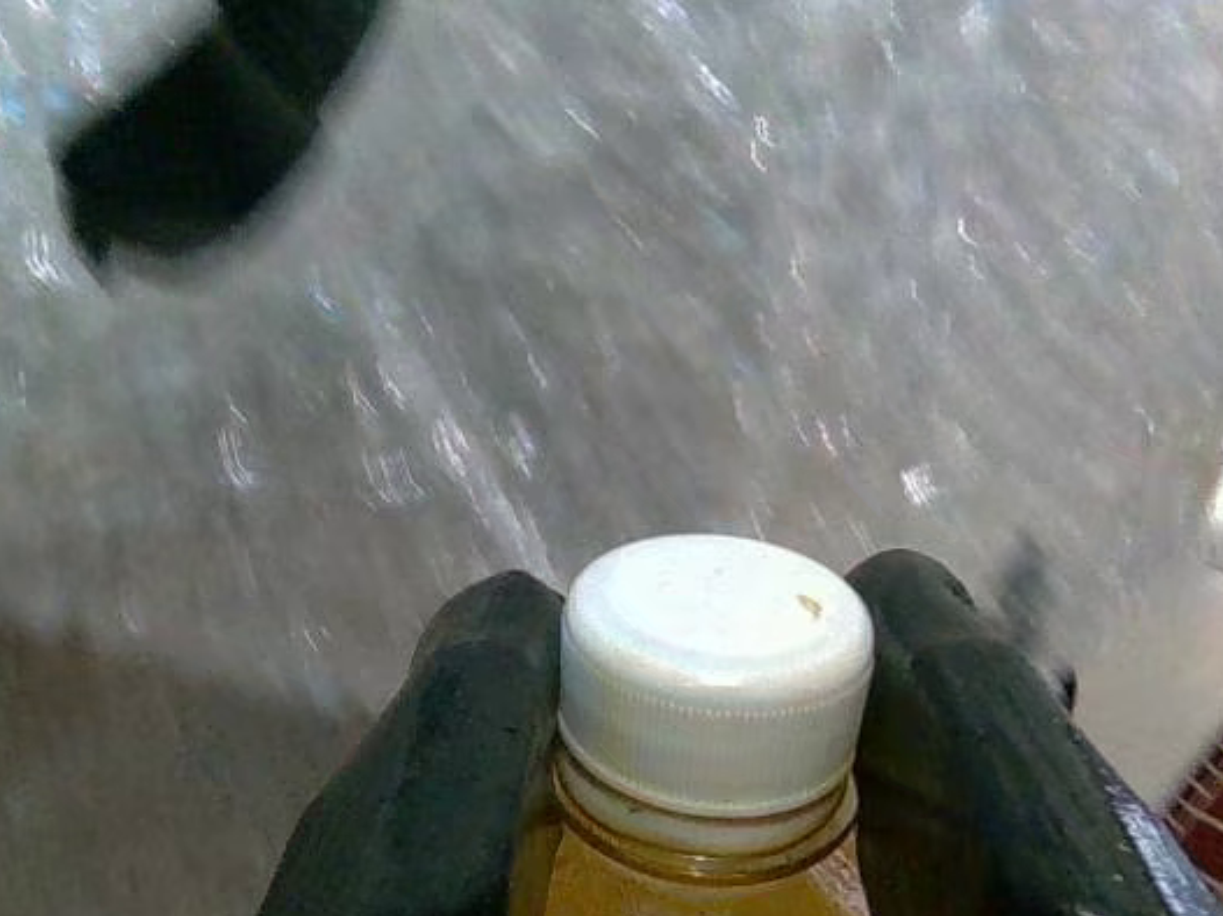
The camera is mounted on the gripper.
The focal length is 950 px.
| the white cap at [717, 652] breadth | 0.025m. |
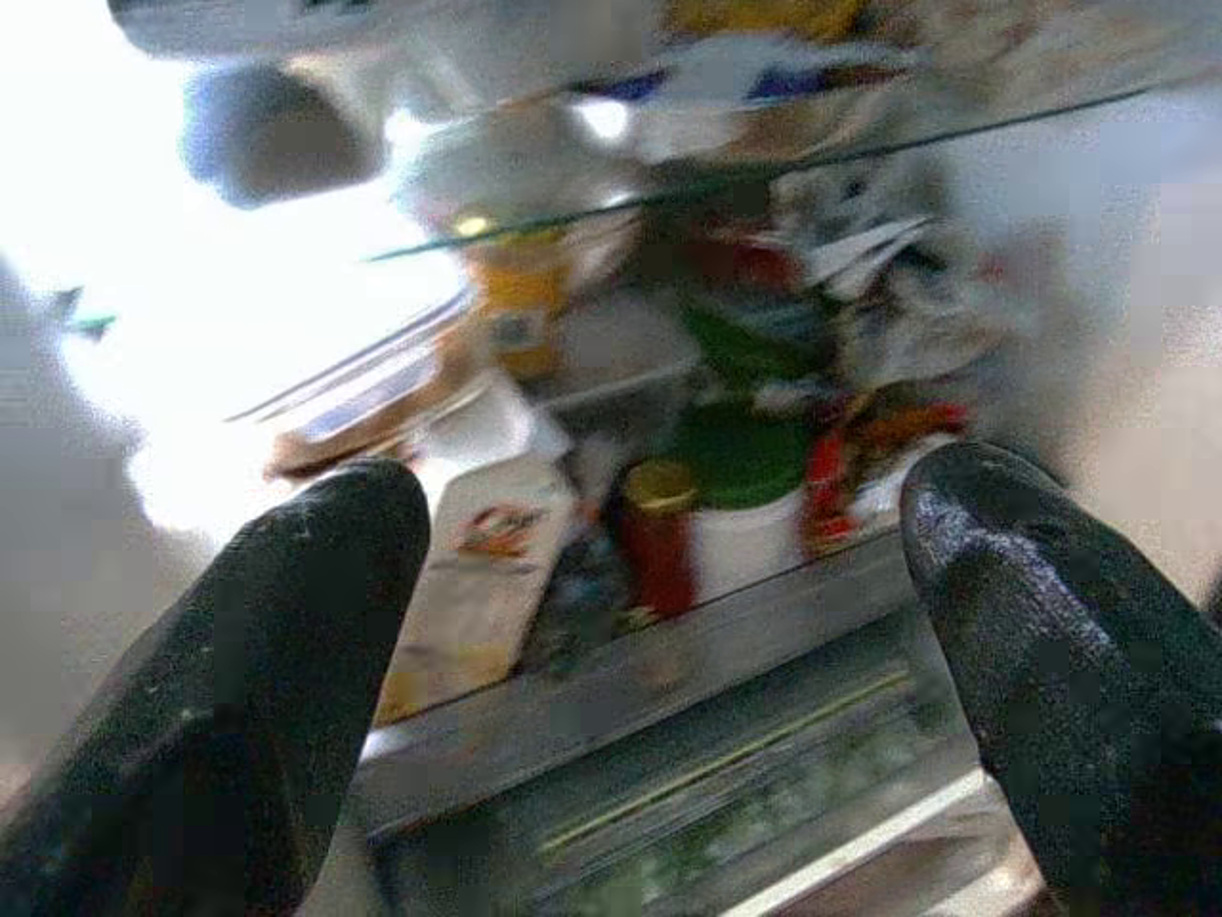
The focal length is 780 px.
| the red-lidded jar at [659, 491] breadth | 0.037m. |
